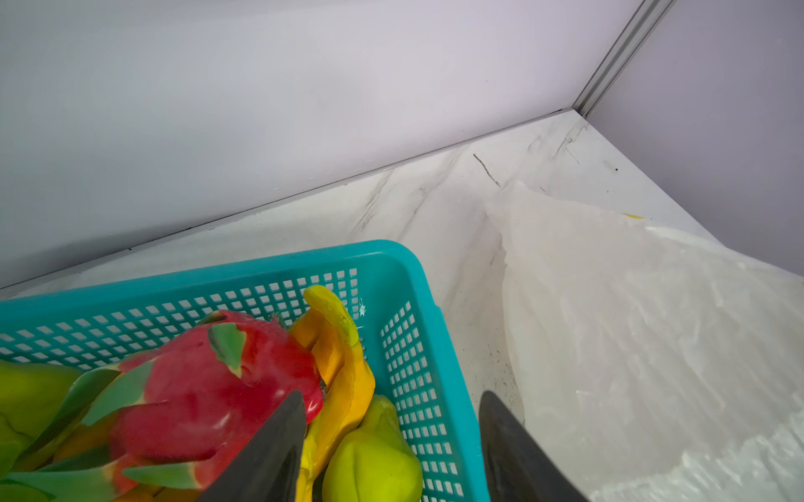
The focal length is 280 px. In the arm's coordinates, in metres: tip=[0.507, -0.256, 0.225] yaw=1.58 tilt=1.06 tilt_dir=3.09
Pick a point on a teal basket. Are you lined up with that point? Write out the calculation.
Teal basket: pixel (82, 328)
Where the gripper would land if lowered straight down: (371, 432)
Error right in the image ≈ -0.208 m
Error up in the image ≈ 0.059 m
Image right, in the arm's axes = (cos(yaw), sin(yaw)) = (cos(1.58), sin(1.58)) = (-0.009, 1.000)
Image up, in the arm's axes = (-sin(yaw), cos(yaw)) = (-1.000, -0.009)
Move = error right * image right + error up * image up = -0.208 * (-0.009, 1.000) + 0.059 * (-1.000, -0.009) = (-0.057, -0.209) m
Goal = tip + move = (0.507, -0.256) + (-0.057, -0.209) = (0.450, -0.465) m
Distance to move = sqrt((-0.057)^2 + (-0.209)^2) = 0.217 m
Lined up (within 0.02 m)? 0.217 >= 0.02, so no
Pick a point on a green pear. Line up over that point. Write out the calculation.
Green pear: pixel (375, 467)
Where the gripper would land if lowered straight down: (371, 432)
Error right in the image ≈ 0.003 m
Error up in the image ≈ -0.020 m
Image right, in the arm's axes = (cos(yaw), sin(yaw)) = (cos(1.58), sin(1.58)) = (-0.009, 1.000)
Image up, in the arm's axes = (-sin(yaw), cos(yaw)) = (-1.000, -0.009)
Move = error right * image right + error up * image up = 0.003 * (-0.009, 1.000) + (-0.020) * (-1.000, -0.009) = (0.020, 0.003) m
Goal = tip + move = (0.507, -0.256) + (0.020, 0.003) = (0.527, -0.253) m
Distance to move = sqrt(0.020^2 + 0.003^2) = 0.02022 m
Lined up before moving (within 0.02 m)? 0.02022 >= 0.02, so no
